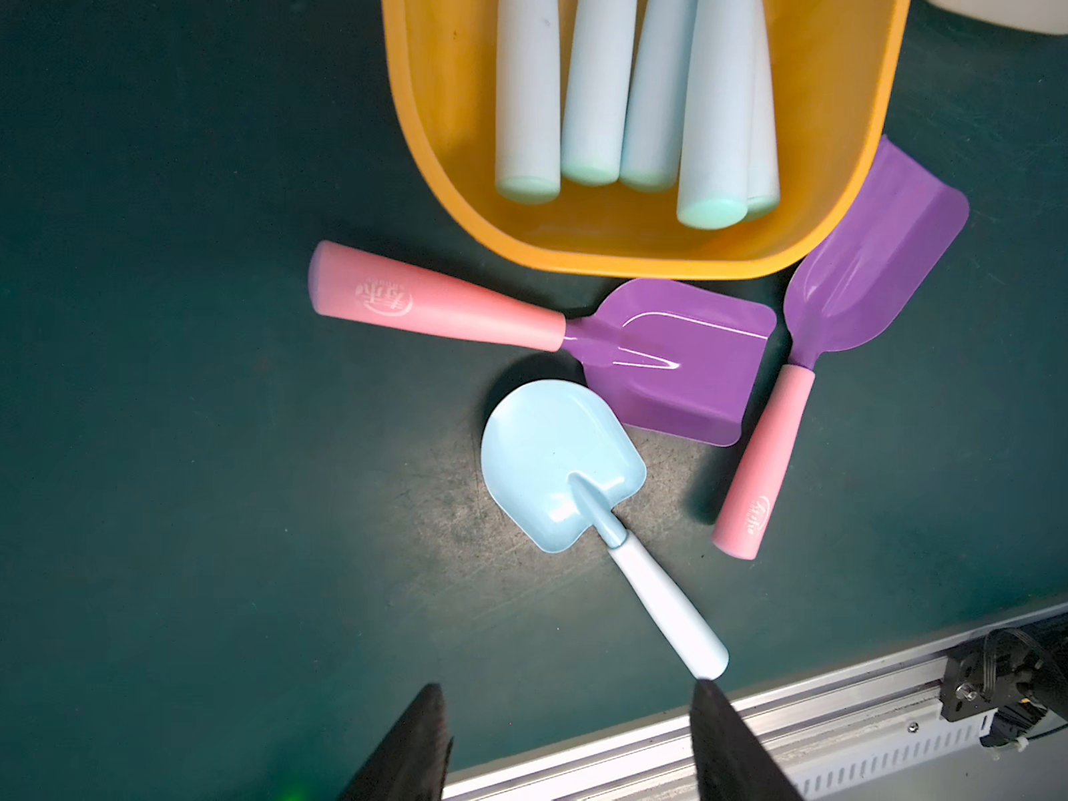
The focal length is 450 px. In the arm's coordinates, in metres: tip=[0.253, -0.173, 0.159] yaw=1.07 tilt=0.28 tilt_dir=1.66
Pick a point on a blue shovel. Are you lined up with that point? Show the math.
Blue shovel: pixel (561, 464)
Where the gripper would land: (507, 444)
Offset right in the picture: about 0.027 m
Offset up in the picture: about -0.014 m
Picture right, in the arm's axes = (cos(yaw), sin(yaw)) = (cos(1.07), sin(1.07)) = (0.480, 0.877)
Picture up, in the arm's axes = (-sin(yaw), cos(yaw)) = (-0.877, 0.480)
Move = offset right * picture right + offset up * picture up = 0.027 * (0.480, 0.877) + (-0.014) * (-0.877, 0.480) = (0.025, 0.017) m
Target = tip + move = (0.253, -0.173) + (0.025, 0.017) = (0.278, -0.156) m
Length of the move = sqrt(0.025^2 + 0.017^2) = 0.030 m
Lined up (within 0.02 m)? 0.030 >= 0.02, so no
